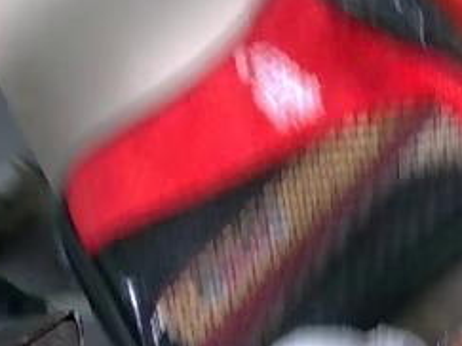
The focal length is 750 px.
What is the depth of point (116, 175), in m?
0.25
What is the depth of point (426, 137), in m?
0.20
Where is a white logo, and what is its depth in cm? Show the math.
Position in the image: (286, 94)
Edges: (255, 98), (301, 71)
Size in the image = √((301 - 255)² + (98 - 71)²) = 53 px
Physical size ≈ 1.7 cm
Depth = focal length × physical size / size in the image = 750 × 1.7 / 53 = 24.1 cm
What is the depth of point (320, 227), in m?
0.21
